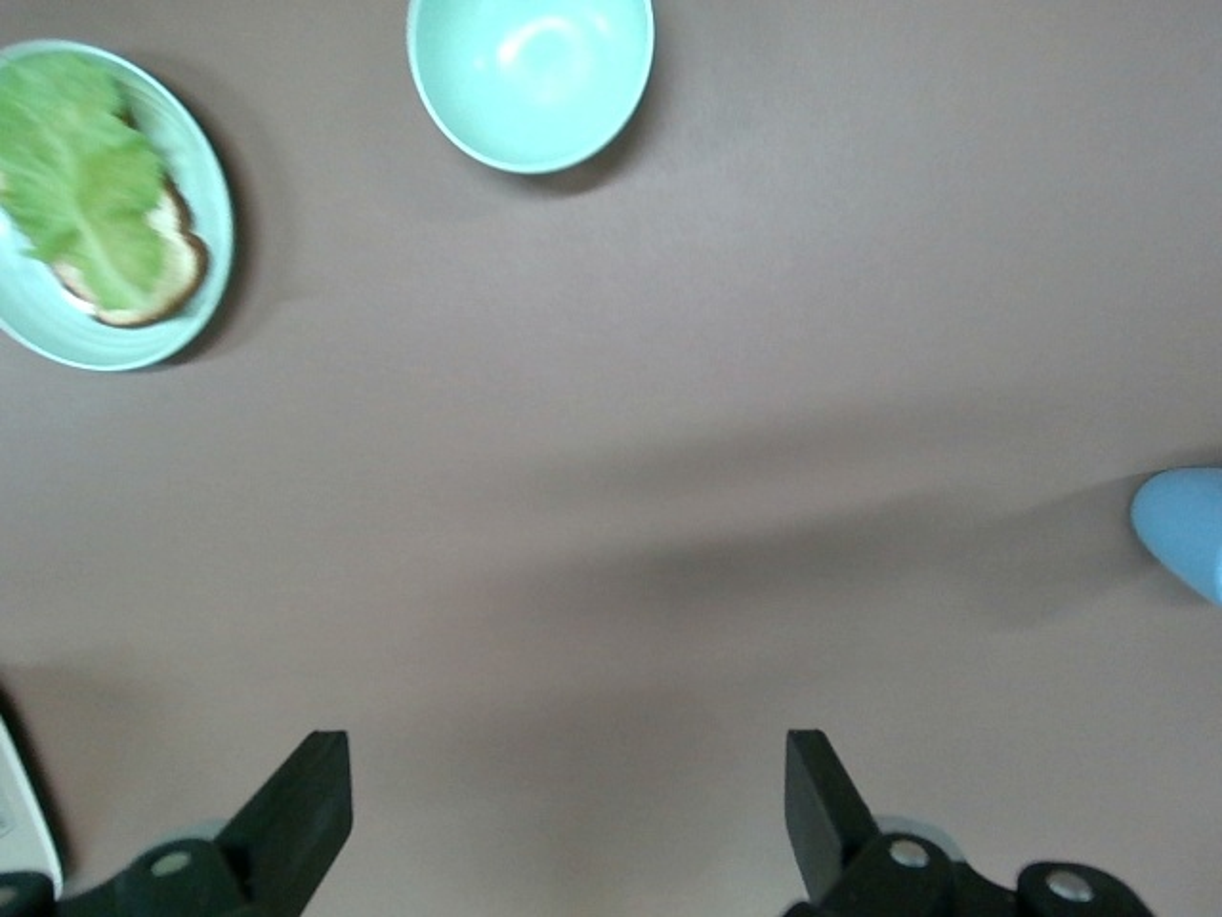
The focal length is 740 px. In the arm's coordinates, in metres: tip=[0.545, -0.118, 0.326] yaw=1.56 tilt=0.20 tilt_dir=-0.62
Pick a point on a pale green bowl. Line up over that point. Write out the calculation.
Pale green bowl: at (531, 85)
Where the gripper would land: (659, 433)
Offset right in the image ≈ -0.075 m
Offset up in the image ≈ 0.214 m
Image right, in the arm's axes = (cos(yaw), sin(yaw)) = (cos(1.56), sin(1.56)) = (0.011, 1.000)
Image up, in the arm's axes = (-sin(yaw), cos(yaw)) = (-1.000, 0.011)
Move = offset right × image right + offset up × image up = -0.075 × (0.011, 1.000) + 0.214 × (-1.000, 0.011) = (-0.215, -0.073) m
Target = tip + move = (0.545, -0.118) + (-0.215, -0.073) = (0.330, -0.191) m
Length of the move = √((-0.215)² + (-0.073)²) = 0.227 m
Lined up to begin with (within 0.02 m)? 0.227 ≥ 0.02, so no
